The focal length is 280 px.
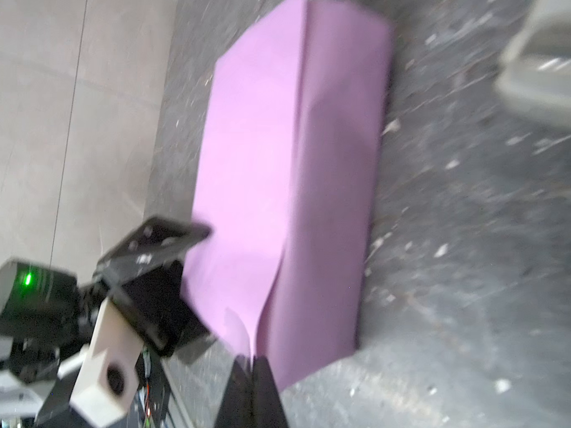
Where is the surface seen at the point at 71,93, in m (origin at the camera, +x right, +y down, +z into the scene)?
(-0.489, -0.258, 0.584)

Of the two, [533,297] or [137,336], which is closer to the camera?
[533,297]

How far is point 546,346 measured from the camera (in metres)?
0.135

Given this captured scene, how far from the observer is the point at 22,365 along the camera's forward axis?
25.7 cm

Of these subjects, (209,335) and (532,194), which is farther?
(209,335)

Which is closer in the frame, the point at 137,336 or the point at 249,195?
the point at 249,195

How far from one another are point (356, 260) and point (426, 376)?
68 millimetres

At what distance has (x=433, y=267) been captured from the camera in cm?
16.9

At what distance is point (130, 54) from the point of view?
25.43 inches

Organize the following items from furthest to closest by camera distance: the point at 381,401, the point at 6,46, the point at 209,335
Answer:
the point at 6,46 → the point at 209,335 → the point at 381,401

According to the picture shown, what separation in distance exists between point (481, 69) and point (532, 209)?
0.074m

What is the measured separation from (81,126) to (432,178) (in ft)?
2.408

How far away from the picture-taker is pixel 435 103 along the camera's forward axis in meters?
0.177

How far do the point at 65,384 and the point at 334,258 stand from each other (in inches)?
7.30

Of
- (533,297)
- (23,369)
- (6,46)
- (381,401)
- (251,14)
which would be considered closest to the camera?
(533,297)

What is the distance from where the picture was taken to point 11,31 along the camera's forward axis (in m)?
0.502

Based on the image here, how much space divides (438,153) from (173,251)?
0.187 meters

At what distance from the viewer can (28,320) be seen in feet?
0.704

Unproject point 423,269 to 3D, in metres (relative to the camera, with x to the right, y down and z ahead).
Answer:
(0.079, 0.030, 0.173)

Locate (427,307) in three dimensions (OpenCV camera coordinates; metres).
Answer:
(0.079, 0.049, 0.169)

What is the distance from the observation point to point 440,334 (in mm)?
163

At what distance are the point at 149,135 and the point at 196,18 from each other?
0.317 metres

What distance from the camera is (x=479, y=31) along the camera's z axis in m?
0.164
